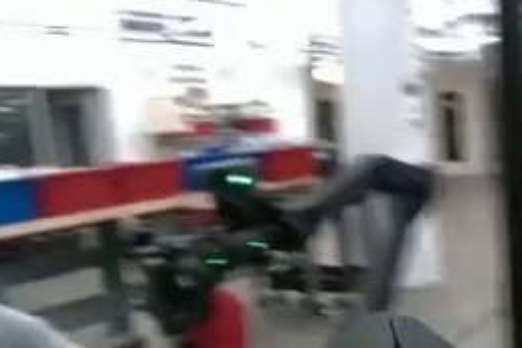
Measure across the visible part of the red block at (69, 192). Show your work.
Physical size ≈ 40.1 cm
Edge pixels: (39, 197), (119, 184)
Size in pixels = sqrt((119 - 39)^2 + (197 - 184)^2) = 81 px
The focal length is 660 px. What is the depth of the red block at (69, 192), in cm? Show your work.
Depth = focal length * physical size / size in pixels = 660 * 40.1 / 81 = 326.7 cm
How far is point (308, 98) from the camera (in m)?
5.240
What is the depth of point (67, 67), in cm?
469.0
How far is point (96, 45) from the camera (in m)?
4.720
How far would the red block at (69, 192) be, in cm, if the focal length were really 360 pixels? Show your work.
Depth = focal length * physical size / size in pixels = 360 * 40.1 / 81 = 178.2 cm
